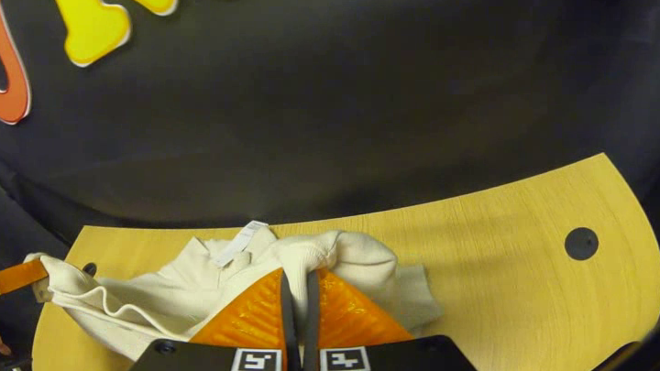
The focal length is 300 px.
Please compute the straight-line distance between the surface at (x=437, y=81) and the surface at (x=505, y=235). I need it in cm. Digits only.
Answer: 23.5
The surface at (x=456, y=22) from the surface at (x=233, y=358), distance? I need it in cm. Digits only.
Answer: 30.2
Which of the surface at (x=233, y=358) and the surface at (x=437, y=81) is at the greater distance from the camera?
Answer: surface at (x=437, y=81)
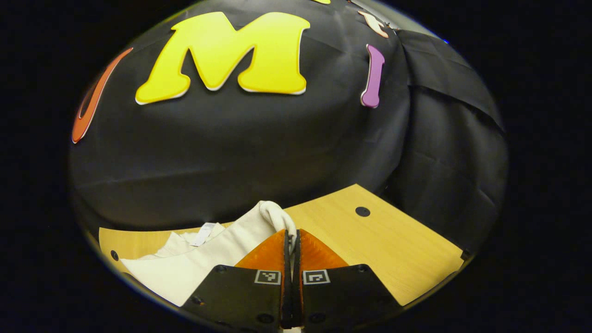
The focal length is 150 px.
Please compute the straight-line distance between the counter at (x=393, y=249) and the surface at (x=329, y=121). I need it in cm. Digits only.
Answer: 41.9
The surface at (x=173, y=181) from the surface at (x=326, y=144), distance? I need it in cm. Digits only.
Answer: 39.0
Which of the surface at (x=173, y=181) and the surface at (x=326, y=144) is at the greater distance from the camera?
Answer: surface at (x=326, y=144)
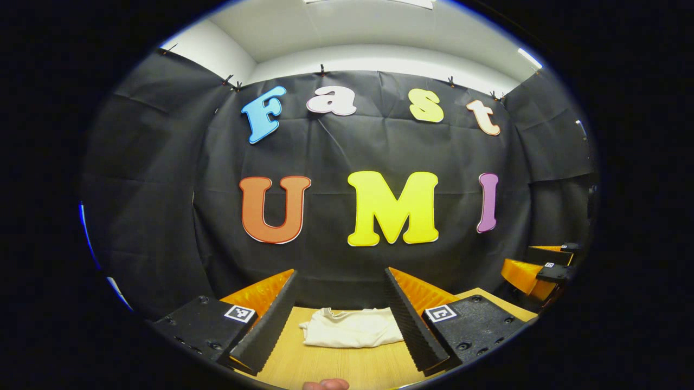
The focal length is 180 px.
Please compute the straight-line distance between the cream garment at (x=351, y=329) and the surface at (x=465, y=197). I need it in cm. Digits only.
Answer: 69.9
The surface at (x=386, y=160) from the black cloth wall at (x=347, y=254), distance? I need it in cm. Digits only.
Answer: 40.9
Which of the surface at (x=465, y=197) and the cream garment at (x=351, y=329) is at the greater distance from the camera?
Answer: surface at (x=465, y=197)
